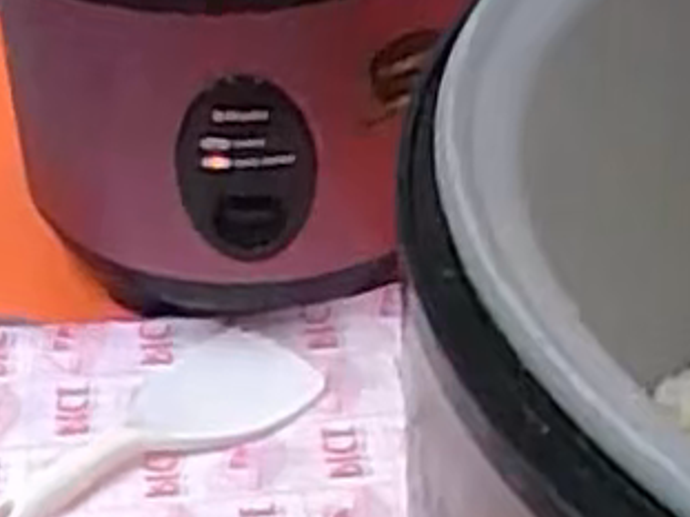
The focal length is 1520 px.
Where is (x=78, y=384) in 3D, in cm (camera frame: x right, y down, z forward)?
(-13.3, 6.3, 75.1)

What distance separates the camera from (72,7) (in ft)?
2.189

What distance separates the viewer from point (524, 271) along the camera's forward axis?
28.8cm

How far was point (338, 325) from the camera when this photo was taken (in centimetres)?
77.6

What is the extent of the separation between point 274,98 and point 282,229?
7.9cm

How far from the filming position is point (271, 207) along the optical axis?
72.5 cm

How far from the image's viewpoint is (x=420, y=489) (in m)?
0.689

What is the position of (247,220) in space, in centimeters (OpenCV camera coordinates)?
(-4.7, -1.8, 73.6)

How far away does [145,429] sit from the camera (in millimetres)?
722

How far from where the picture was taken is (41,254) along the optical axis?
1247mm

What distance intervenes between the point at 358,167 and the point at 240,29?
0.375ft

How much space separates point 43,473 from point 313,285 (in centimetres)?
16.5

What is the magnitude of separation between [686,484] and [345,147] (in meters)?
0.492

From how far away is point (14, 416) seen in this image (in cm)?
73.1

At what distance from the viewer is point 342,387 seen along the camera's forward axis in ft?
2.494

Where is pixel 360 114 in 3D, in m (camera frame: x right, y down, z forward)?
(0.007, -0.069, 0.727)
